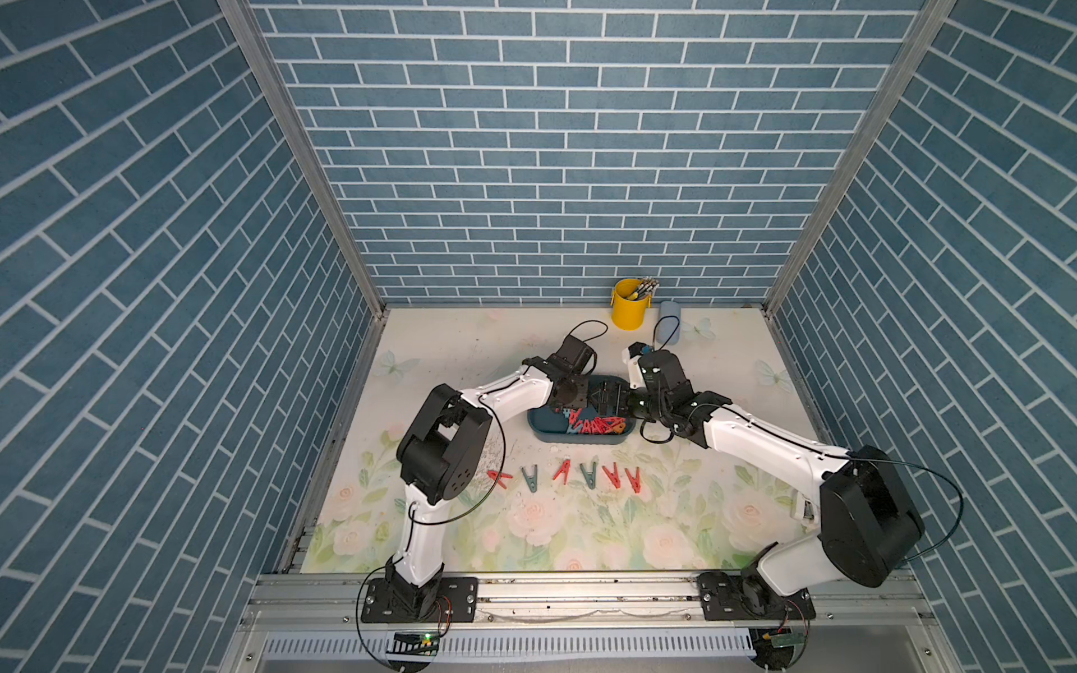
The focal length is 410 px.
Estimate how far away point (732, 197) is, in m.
0.999
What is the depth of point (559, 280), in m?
1.203
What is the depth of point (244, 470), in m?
0.736
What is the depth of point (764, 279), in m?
1.200
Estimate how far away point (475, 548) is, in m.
0.811
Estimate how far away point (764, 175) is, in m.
0.959
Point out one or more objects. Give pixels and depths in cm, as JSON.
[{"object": "aluminium front rail", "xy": [272, 603], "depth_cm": 76.1}, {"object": "yellow pen cup", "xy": [629, 312], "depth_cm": 114.8}, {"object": "pens in yellow cup", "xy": [645, 290], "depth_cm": 105.4}]
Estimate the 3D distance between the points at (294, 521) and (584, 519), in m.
0.621
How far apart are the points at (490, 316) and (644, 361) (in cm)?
62.9
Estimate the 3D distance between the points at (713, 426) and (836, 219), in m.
0.732
